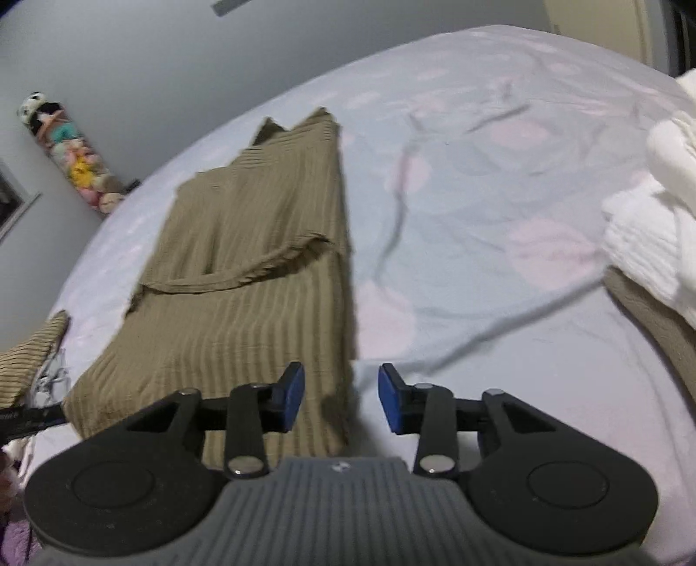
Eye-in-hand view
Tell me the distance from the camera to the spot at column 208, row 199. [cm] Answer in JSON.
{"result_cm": 42.2}

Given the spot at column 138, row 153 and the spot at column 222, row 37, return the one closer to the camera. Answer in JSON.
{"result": "spot at column 222, row 37"}

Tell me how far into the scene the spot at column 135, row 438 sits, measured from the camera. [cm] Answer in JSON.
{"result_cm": 5.5}

